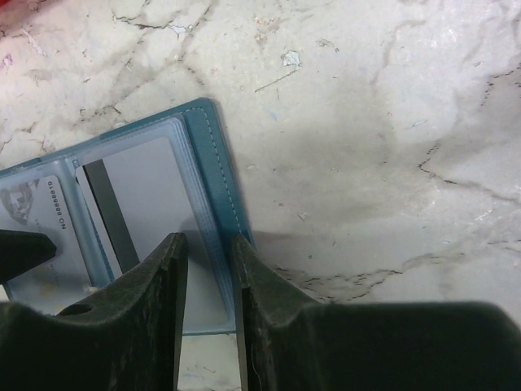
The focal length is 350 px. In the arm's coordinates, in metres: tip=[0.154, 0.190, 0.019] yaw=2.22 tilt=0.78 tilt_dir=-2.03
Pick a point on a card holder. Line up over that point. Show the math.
Card holder: pixel (138, 185)
Where the gripper would land: (214, 238)
Offset right in the image ≈ -0.036 m
Offset up in the image ≈ 0.022 m
Image right, in the arm's axes = (cos(yaw), sin(yaw)) = (cos(2.22), sin(2.22)) = (-0.605, 0.797)
Image up, in the arm's axes = (-sin(yaw), cos(yaw)) = (-0.797, -0.605)
Move = offset right × image right + offset up × image up = -0.036 × (-0.605, 0.797) + 0.022 × (-0.797, -0.605) = (0.004, -0.042) m
Goal = tip + move = (0.154, 0.190) + (0.004, -0.042) = (0.158, 0.148) m
Length of the move = √(0.004² + (-0.042)²) = 0.042 m
Lined up to begin with (within 0.02 m)? 0.042 ≥ 0.02, so no
